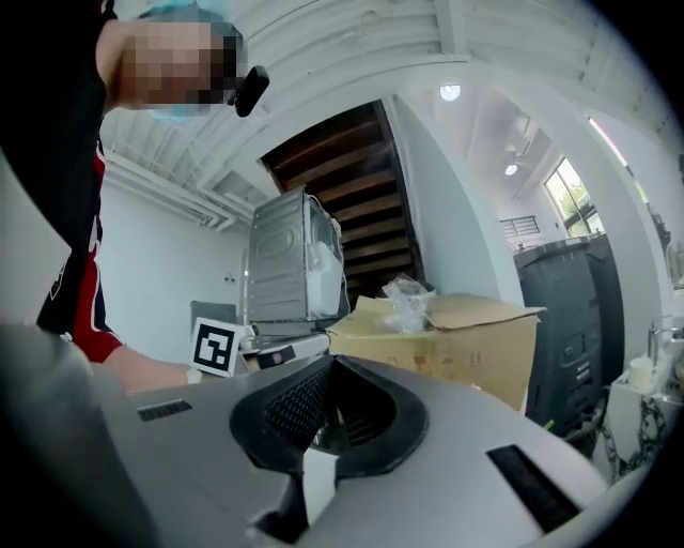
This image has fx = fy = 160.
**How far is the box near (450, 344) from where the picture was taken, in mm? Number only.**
282

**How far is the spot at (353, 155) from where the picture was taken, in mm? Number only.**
1377

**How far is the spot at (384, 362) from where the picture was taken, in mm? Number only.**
339

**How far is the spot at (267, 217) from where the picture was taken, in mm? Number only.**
1021

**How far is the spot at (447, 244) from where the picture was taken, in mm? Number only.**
931

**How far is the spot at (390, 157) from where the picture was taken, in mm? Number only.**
1302

